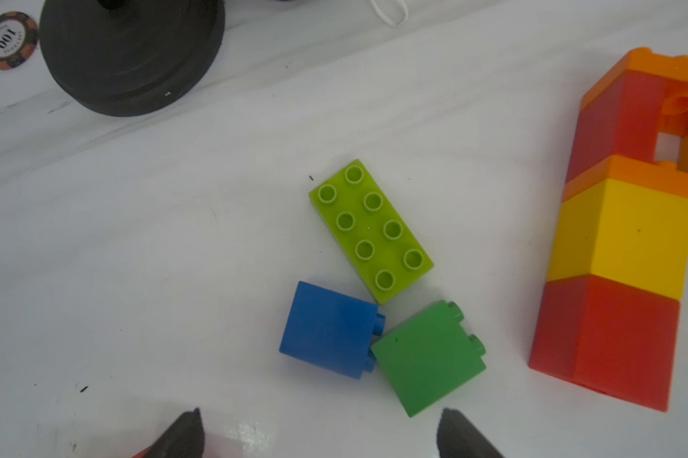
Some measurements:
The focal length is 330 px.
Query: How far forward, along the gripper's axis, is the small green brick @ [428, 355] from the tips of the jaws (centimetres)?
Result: 4.3
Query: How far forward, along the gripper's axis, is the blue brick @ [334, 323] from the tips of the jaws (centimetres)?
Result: 5.4
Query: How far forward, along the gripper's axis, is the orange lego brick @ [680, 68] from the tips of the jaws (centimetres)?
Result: 9.1
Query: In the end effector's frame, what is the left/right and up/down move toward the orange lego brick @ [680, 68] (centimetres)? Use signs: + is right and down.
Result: [15.0, -8.9]
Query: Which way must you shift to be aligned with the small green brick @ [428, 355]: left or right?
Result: right
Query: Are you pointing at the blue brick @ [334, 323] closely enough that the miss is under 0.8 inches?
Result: Yep.
